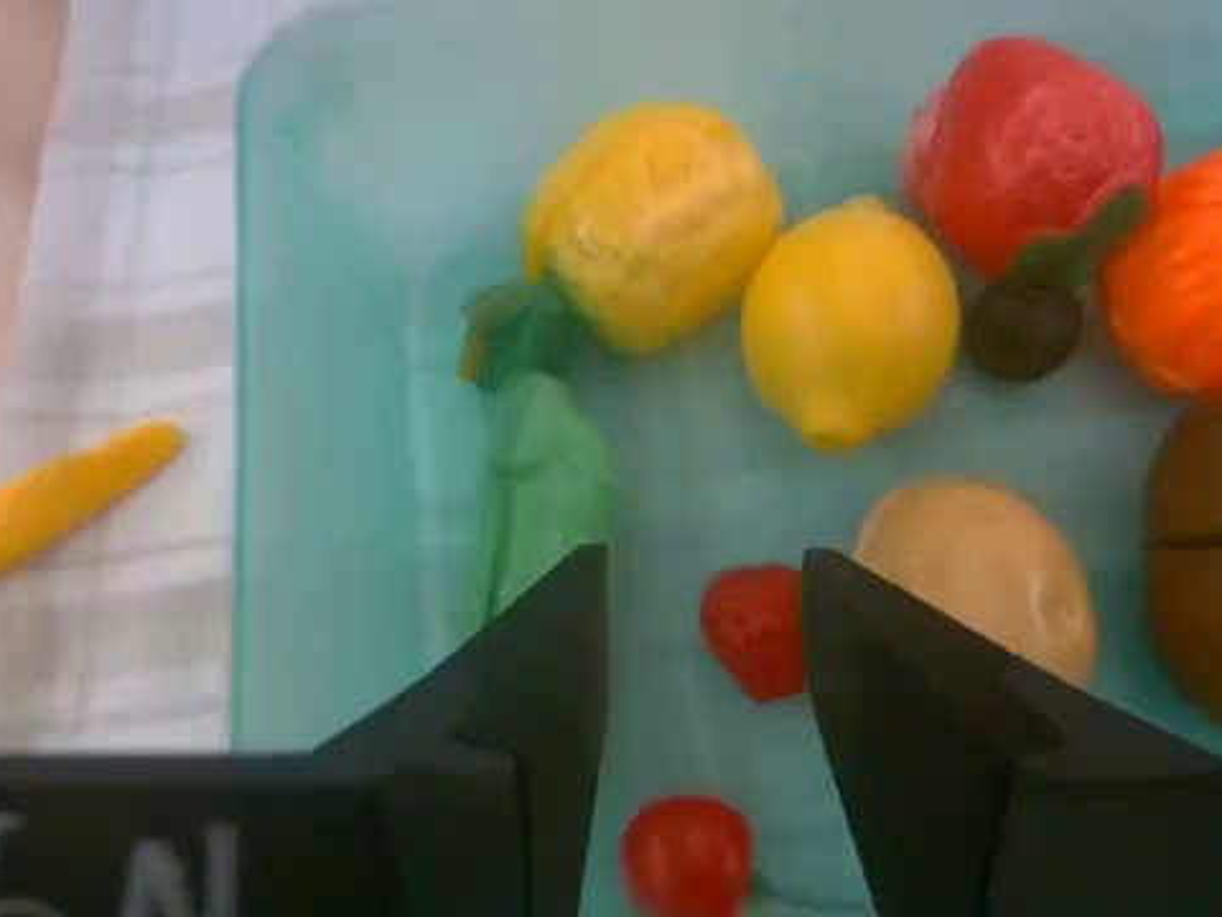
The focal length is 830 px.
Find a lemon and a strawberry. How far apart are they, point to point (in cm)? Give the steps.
Lemon: at (849, 319), depth: about 15.8 cm
Strawberry: at (1032, 141), depth: about 15.1 cm
Offset across the image: about 4.5 cm
Depth offset = 15.8 - 15.1 = 0.7 cm
Distance = sqrt(offset across the image^2 + depth offset^2) = sqrt(4.5^2 + 0.7^2) = 4.6 cm
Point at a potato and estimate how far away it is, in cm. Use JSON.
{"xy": [976, 566], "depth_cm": 14.1}
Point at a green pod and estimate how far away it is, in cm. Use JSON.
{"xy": [551, 485], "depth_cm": 16.1}
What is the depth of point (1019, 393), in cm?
18.5
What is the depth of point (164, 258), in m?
0.232
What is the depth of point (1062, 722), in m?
0.060
